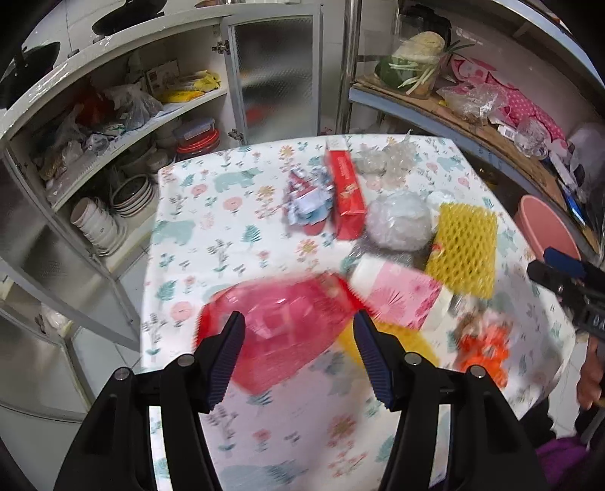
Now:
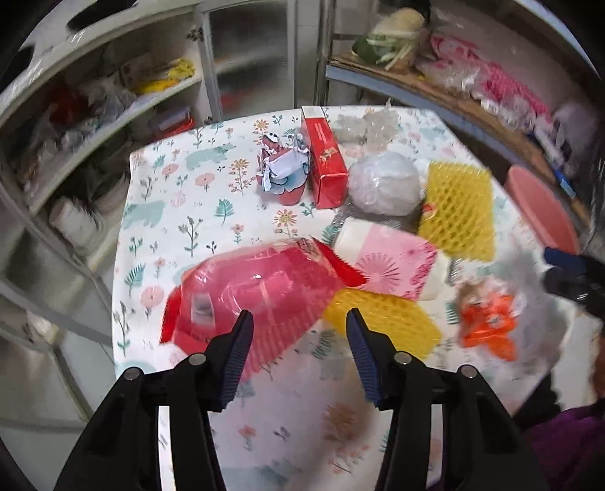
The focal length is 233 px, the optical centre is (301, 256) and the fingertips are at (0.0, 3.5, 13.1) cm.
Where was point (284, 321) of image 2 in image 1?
[302, 342]
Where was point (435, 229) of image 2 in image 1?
[441, 267]
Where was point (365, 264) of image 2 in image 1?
[376, 297]
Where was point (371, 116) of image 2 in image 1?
[391, 148]
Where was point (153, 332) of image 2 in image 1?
[182, 344]
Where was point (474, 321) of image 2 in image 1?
[471, 350]
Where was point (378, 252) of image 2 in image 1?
[388, 287]
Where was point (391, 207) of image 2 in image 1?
[404, 243]
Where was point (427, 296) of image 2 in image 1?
[429, 327]
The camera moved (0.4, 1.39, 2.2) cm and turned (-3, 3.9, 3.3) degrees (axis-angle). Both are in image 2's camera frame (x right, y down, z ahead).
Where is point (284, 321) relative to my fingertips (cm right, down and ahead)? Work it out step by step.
Same point in image 1: (302, 342)
Lens distortion: small
Without the rotation = (302, 342) rotated by (3, -3.9, -3.3) degrees = (291, 329)
Parallax in y = 329 - 321 = 8 px, too small to triangulate
Depth ≈ 14.7 cm
Right of the camera = (x - centre x) * depth / focal length = (284 - 301) * 14.7 / 233 = -1.1 cm
Down from the camera = (y - centre y) * depth / focal length = (321 - 256) * 14.7 / 233 = 4.1 cm
Offset = (right, down, depth) - fingertips = (-1.1, 4.1, 14.7) - (0.0, 3.5, 13.1) = (-1.1, 0.6, 1.6) cm
Between the fingers? maybe
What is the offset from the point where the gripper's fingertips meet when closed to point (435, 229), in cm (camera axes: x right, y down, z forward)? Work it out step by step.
Same point in image 1: (441, 267)
Lens distortion: too large to triangulate
Depth ≈ 14.8 cm
Right of the camera ≈ 9.7 cm
Down from the camera ≈ -1.9 cm
Offset = (right, down, depth) - fingertips = (9.7, -1.9, 14.8) - (0.0, 3.5, 13.1) = (9.7, -5.4, 1.7) cm
Between the fingers? no
